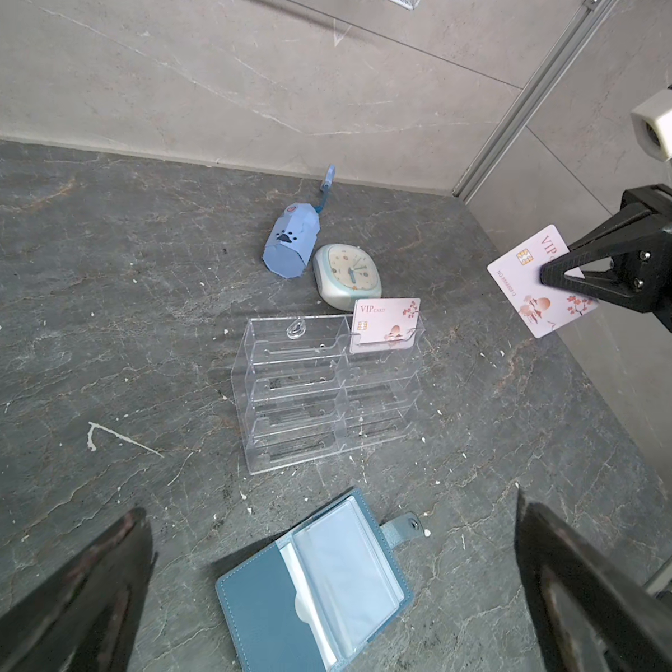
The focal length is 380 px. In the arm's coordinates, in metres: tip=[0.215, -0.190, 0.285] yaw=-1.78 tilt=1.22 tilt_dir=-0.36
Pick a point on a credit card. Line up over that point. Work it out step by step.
Credit card: at (519, 278)
Spot straight below the gripper: (201, 631)
Error right in the picture ~ 0.175 m
Error up in the picture ~ 0.198 m
Picture right, in the arm's axes = (cos(yaw), sin(yaw)) = (cos(-1.78), sin(-1.78)) = (-0.208, -0.978)
Picture up, in the arm's axes = (-sin(yaw), cos(yaw)) = (0.978, -0.208)
Move = error right * picture right + error up * picture up = 0.175 * (-0.208, -0.978) + 0.198 * (0.978, -0.208) = (0.157, -0.212) m
Target = tip + move = (0.215, -0.190) + (0.157, -0.212) = (0.372, -0.402) m
Distance to move = sqrt(0.157**2 + (-0.212)**2) = 0.264 m
Lined up to begin with (within 0.02 m)? 0.264 >= 0.02, so no
